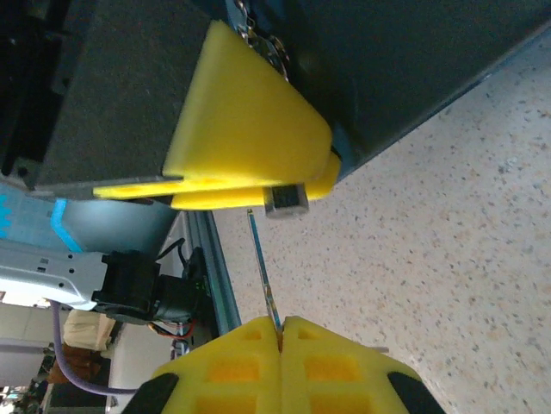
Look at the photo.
Looking through the camera, the small shiny silver metal padlock at (286, 198) is about 93 mm away.
The nearer to the camera, of the surface at (368, 333) and the surface at (169, 294), is the surface at (368, 333).
The surface at (314, 264) is at a depth of 315 mm.
Measured from the camera, the surface at (264, 230) is 412 mm away.
Checking the surface at (226, 124) against the surface at (93, 323), the farther from the camera turns out to be the surface at (93, 323).
The segment joining the surface at (264, 230) and the small shiny silver metal padlock at (286, 198) has a length of 320 mm.
The distance from the camera to the surface at (311, 349) comes out to 72 mm.
The straight-line distance between the surface at (311, 349) and the surface at (93, 323) is 3563 mm.
